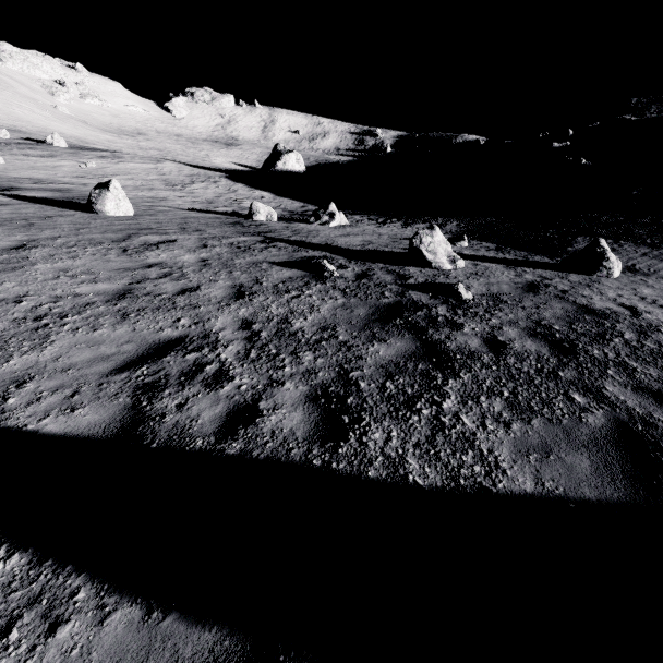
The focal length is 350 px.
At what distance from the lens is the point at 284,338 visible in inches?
220

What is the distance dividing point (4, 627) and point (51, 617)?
247 mm

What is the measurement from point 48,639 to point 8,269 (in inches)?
297

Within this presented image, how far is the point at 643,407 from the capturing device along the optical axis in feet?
13.7

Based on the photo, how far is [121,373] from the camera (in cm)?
448

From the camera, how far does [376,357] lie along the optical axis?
203 inches

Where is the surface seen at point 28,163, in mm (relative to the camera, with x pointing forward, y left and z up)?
(26315, 22468, 12518)

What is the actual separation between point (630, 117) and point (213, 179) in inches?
1680

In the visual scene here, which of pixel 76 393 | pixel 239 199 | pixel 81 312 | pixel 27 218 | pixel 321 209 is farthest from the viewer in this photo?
pixel 239 199

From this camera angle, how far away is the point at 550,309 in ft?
23.2

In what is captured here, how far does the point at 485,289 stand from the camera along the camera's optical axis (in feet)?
26.9

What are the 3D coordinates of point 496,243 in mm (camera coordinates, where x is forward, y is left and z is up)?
(15560, -7441, 3953)

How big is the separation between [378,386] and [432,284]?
468cm

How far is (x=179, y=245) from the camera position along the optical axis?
10.0 m

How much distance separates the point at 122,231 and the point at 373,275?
783 centimetres

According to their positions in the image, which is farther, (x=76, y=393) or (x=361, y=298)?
(x=361, y=298)

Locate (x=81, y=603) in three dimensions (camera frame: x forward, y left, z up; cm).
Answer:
(229, 161, -175)

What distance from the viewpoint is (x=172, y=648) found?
2.10 metres

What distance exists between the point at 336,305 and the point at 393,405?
3.11 m

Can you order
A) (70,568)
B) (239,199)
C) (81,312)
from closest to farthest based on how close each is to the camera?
(70,568)
(81,312)
(239,199)

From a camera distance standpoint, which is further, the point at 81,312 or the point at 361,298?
the point at 361,298

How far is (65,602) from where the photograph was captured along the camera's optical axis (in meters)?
2.29

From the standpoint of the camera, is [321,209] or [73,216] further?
[321,209]
